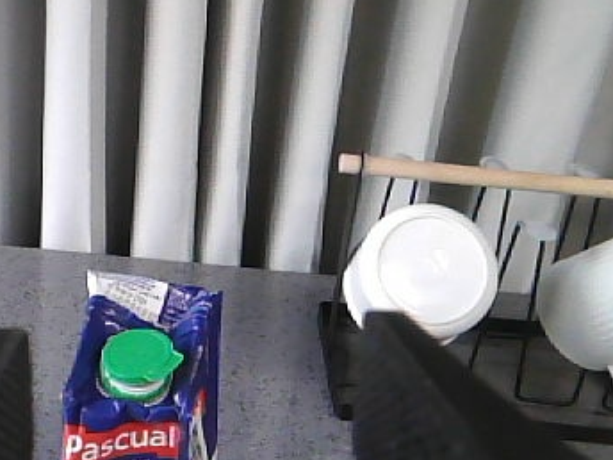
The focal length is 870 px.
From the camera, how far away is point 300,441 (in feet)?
2.029

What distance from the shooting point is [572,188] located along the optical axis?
2.078ft

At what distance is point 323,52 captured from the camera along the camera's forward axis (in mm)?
711

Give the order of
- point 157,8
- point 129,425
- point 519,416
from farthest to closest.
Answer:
point 157,8 > point 129,425 > point 519,416

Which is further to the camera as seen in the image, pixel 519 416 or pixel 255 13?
pixel 255 13

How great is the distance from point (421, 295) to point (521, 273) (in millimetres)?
219

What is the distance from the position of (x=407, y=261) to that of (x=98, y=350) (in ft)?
0.835

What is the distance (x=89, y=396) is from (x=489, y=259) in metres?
0.301

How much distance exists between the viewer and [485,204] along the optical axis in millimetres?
708

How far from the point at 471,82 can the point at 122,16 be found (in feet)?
0.996

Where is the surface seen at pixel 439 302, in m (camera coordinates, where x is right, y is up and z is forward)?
(0.083, -0.045, 0.568)

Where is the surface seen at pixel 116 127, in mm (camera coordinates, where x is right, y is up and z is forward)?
(-169, 91, 764)

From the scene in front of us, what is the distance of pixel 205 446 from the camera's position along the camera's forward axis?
40.7 cm

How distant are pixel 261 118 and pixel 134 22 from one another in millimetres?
138

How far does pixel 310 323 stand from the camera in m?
0.739

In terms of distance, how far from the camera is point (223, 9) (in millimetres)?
696

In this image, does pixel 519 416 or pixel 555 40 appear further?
pixel 555 40

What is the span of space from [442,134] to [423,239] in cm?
23.2

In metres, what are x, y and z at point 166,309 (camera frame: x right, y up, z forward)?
(-0.063, -0.036, 0.397)

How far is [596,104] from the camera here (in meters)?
0.754

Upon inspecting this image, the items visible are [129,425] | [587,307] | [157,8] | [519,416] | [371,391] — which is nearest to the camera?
[519,416]

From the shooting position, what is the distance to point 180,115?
0.732 m

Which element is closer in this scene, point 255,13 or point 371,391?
point 371,391
